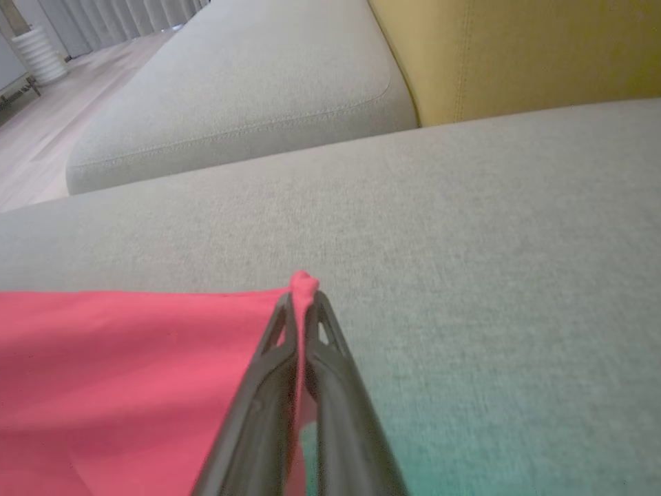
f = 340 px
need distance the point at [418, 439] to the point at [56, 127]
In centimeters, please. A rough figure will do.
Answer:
About 239 cm.
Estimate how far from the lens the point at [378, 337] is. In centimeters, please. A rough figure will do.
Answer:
About 16 cm.
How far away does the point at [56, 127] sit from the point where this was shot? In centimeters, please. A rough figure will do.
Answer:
About 178 cm.
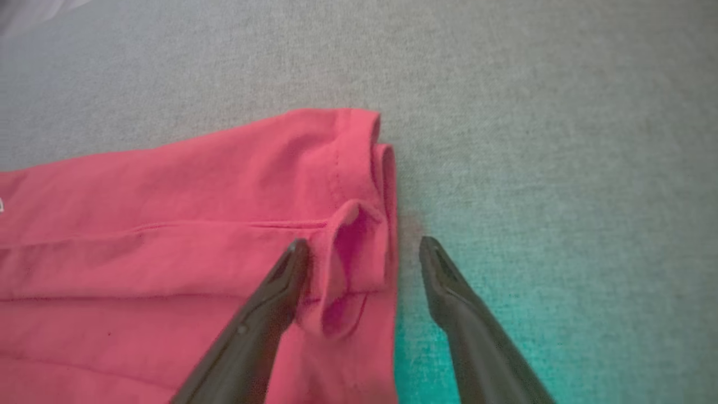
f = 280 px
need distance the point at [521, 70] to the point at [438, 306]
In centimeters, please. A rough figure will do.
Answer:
About 11 cm.
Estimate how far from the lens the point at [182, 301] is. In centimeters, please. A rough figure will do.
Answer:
About 11 cm.
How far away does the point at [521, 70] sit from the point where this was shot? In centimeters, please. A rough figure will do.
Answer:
About 12 cm.
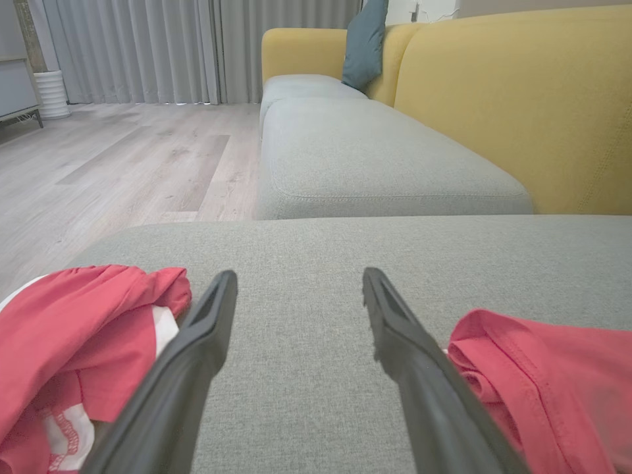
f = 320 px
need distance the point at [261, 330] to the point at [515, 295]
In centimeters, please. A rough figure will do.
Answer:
About 23 cm.
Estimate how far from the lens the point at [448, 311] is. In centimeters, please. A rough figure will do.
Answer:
About 28 cm.
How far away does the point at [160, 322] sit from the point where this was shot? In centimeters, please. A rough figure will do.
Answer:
About 22 cm.
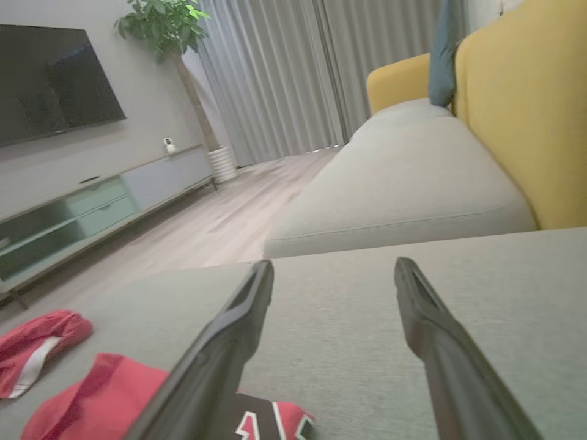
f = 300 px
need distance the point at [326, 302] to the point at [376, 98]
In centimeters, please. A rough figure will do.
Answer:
About 274 cm.
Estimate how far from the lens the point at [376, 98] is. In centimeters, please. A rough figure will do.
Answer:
About 270 cm.
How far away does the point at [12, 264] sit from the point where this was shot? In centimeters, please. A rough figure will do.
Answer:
About 187 cm.
